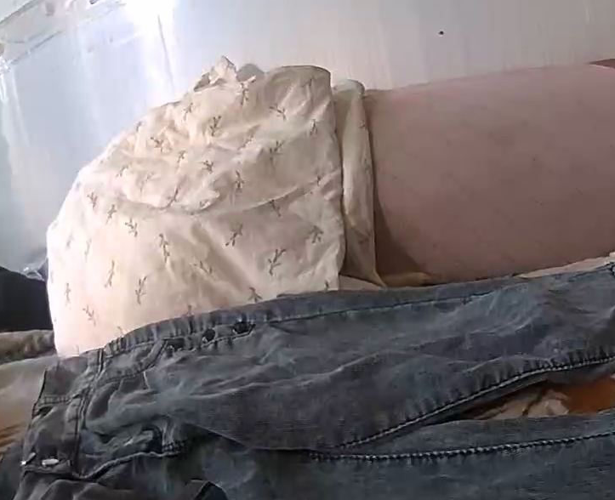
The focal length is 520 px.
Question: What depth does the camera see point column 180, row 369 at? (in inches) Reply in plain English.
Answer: I'd estimate 15.8 inches.

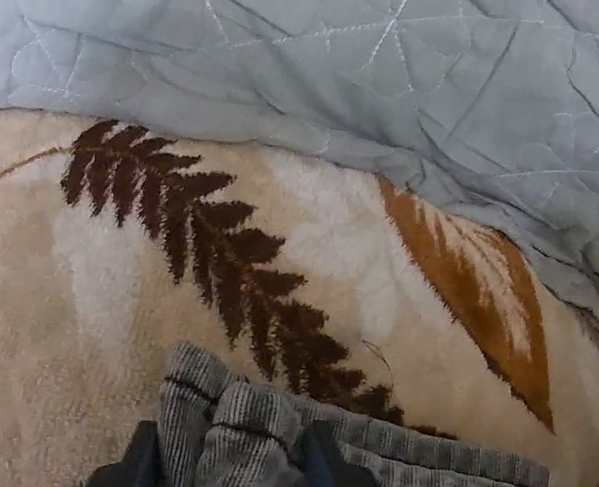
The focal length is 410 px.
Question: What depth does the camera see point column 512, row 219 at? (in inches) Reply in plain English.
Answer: I'd estimate 8.3 inches.

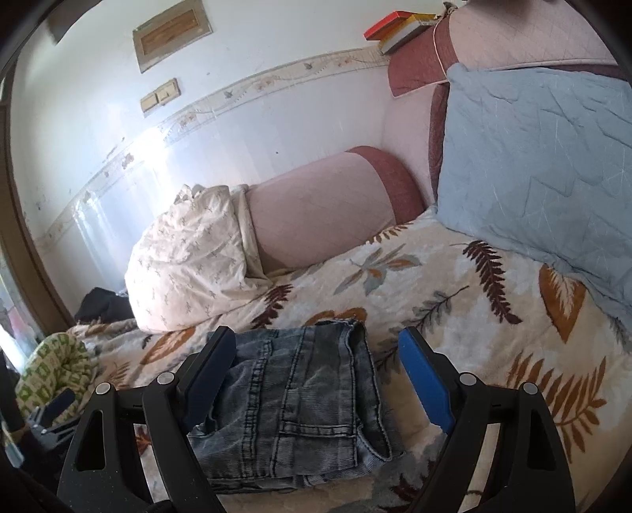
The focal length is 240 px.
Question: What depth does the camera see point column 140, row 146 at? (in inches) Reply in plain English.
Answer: I'd estimate 23.3 inches.

